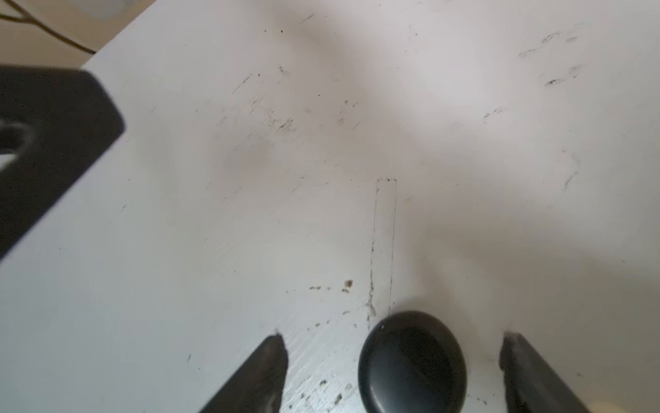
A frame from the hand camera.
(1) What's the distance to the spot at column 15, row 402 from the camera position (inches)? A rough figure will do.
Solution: Looks like 10 inches.
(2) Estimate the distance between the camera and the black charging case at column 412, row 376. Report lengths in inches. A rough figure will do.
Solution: I'd estimate 6 inches.
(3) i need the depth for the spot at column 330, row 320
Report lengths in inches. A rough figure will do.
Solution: The depth is 7 inches.
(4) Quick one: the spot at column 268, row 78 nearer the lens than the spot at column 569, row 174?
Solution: No.
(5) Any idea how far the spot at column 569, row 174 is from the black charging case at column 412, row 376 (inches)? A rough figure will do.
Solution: About 5 inches, straight-line.
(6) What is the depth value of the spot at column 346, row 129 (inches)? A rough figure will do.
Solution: 8 inches.
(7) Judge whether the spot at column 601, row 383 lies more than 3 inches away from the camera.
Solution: Yes.
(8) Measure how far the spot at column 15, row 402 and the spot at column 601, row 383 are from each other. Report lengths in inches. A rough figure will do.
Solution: roughly 13 inches
